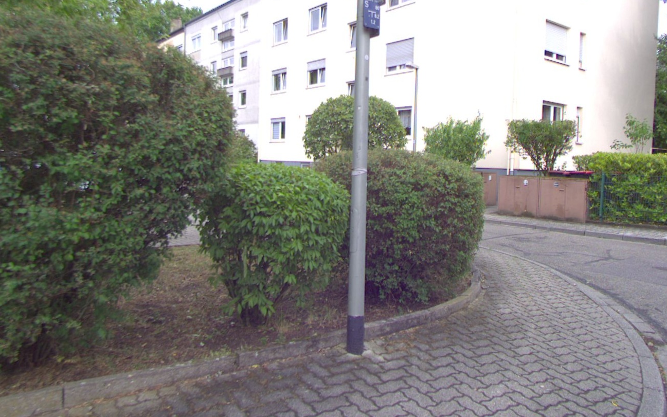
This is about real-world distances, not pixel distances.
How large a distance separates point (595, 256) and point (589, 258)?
0.92 feet

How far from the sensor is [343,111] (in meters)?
8.64

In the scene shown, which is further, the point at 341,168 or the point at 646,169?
the point at 646,169

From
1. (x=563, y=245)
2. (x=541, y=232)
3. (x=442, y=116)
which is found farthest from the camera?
(x=442, y=116)

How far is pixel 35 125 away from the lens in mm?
2341

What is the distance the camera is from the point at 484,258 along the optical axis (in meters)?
7.36

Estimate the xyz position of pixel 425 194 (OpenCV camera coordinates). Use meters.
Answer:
(0.81, -0.13, 4.47)

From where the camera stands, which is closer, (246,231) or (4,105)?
(4,105)

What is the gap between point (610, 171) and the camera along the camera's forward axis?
41.2 ft

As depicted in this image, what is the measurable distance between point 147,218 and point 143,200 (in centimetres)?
11

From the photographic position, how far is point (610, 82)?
67.7ft

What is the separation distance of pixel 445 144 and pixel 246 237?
44.0 ft

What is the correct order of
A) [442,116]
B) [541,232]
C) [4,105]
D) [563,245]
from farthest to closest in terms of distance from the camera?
[442,116] → [541,232] → [563,245] → [4,105]

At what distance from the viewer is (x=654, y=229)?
11.5 m

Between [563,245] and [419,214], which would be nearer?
[419,214]

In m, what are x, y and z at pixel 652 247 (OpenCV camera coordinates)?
(6.09, 0.70, 9.75)

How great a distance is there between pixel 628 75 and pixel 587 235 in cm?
1417

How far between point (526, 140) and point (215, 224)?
468 inches

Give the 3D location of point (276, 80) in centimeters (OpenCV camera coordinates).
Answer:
(-337, -743, 3031)

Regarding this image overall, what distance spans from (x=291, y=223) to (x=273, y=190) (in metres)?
0.28

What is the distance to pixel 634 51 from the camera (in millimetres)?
21769

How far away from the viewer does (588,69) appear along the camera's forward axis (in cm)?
1946

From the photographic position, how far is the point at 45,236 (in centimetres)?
242
